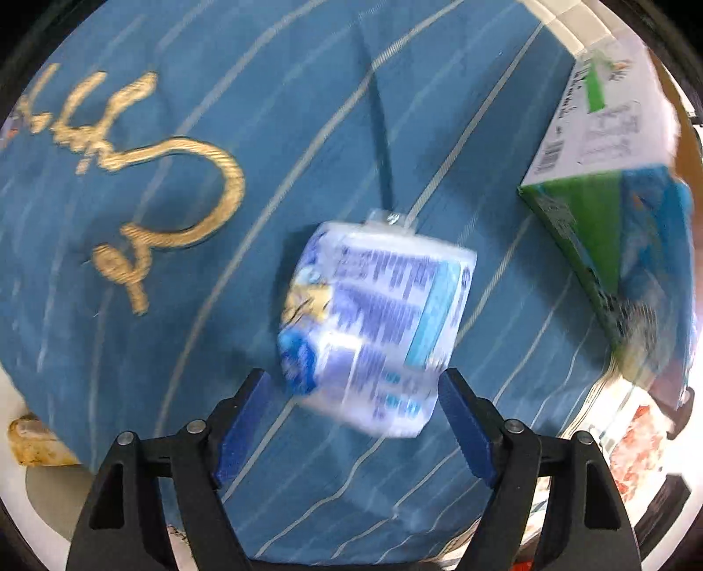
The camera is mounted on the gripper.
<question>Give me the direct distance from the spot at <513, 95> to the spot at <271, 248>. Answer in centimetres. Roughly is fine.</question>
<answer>19 centimetres</answer>
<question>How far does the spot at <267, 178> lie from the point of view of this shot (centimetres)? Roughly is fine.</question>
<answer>12 centimetres</answer>
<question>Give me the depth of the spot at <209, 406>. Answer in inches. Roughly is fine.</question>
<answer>5 inches</answer>
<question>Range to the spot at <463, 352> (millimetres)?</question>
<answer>153 millimetres</answer>
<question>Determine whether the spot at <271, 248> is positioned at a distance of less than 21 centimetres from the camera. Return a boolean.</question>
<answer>true</answer>
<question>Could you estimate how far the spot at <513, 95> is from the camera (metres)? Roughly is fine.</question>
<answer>0.12 metres</answer>
